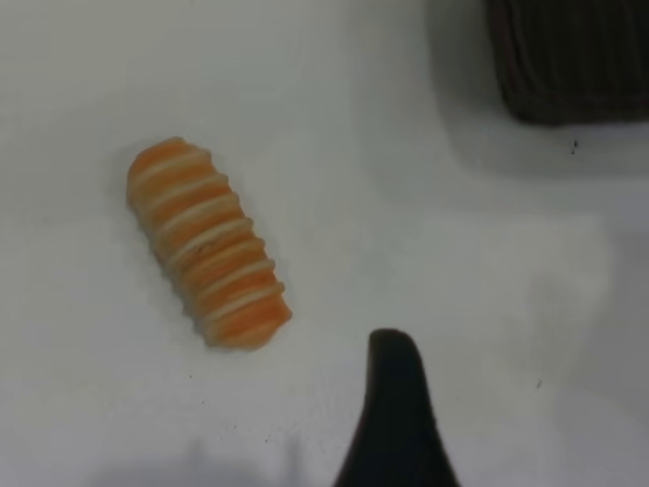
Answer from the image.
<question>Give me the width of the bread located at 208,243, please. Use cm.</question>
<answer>I'd estimate 6.5cm.</answer>
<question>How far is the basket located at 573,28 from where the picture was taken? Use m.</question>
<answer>Roughly 0.558m from the viewpoint.</answer>
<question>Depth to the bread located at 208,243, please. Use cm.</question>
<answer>The depth is 43.9cm.</answer>
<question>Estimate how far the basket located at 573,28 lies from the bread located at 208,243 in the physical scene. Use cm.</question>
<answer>That's roughly 33.7cm.</answer>
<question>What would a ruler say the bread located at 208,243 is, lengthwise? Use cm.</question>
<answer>I make the bread located at 208,243 about 14.7cm.</answer>
